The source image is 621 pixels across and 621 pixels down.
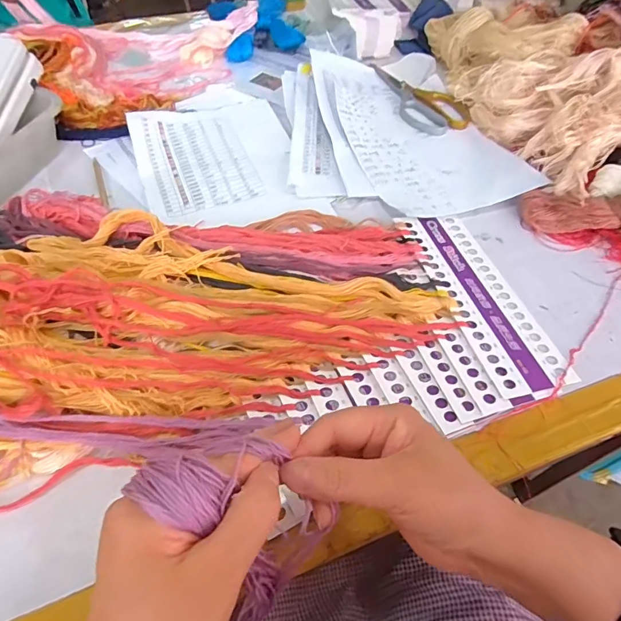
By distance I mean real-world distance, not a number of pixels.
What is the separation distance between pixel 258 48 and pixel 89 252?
570 mm

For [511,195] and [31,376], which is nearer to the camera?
[31,376]

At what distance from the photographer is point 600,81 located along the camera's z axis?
572mm

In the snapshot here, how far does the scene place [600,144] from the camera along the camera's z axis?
0.531m

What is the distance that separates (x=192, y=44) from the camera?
0.762 metres

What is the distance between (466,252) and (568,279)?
4.30 inches

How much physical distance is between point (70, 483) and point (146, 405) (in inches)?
3.02

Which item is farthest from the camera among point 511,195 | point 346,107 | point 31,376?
point 346,107

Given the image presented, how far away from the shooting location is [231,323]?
39.2 cm

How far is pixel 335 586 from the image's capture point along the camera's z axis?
0.508m

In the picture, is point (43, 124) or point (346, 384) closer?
point (346, 384)

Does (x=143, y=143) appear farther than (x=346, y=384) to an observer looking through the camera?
Yes

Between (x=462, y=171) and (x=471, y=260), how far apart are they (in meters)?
0.155

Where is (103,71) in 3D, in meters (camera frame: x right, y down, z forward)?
(-0.334, -0.386, 0.709)

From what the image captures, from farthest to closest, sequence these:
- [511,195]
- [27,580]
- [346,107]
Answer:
[346,107]
[511,195]
[27,580]

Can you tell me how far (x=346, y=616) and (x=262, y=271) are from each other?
1.257ft

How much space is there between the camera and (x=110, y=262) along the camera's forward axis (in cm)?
42.1

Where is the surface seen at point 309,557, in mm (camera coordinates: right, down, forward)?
(-1, 172, 307)

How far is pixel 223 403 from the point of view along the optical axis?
37.0 cm

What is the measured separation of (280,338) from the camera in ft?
1.286

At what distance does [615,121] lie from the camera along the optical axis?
1.775ft

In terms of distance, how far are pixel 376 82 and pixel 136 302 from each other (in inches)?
21.89

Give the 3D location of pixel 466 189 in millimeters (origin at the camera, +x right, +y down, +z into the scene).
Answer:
(194, -150, 547)
